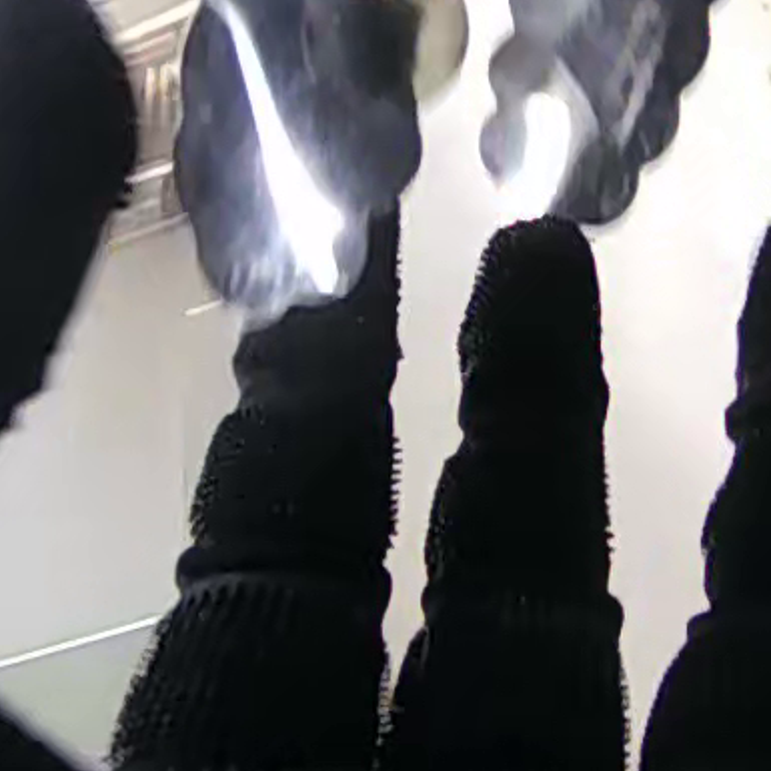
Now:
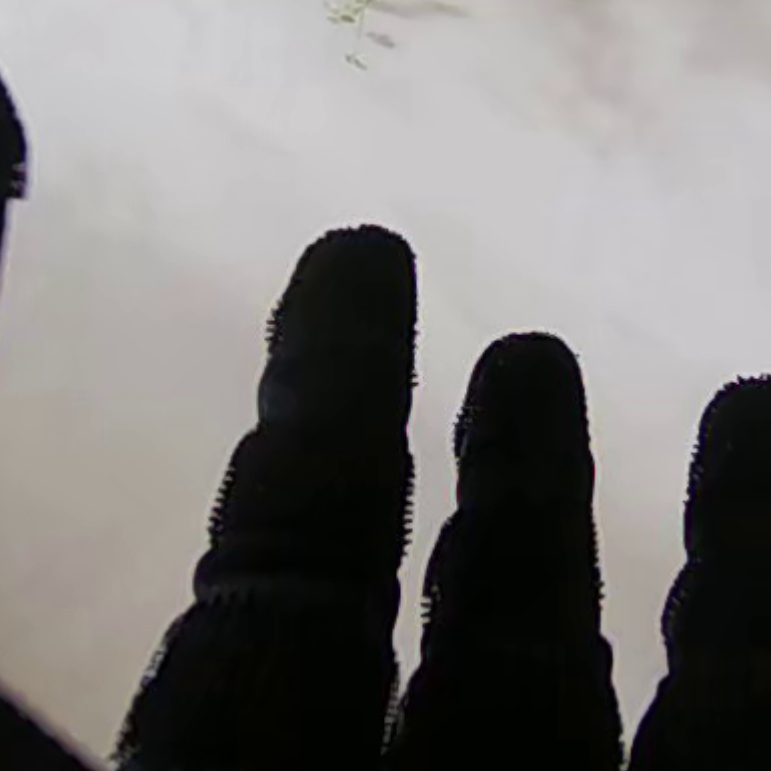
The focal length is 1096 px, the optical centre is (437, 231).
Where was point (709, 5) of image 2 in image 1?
out of view
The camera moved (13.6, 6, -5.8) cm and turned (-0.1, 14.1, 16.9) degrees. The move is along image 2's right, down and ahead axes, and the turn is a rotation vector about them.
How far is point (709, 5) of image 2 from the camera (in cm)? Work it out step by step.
Same point in image 1: out of view, so can't triangulate
Estimated depth ≈ 62.9 cm
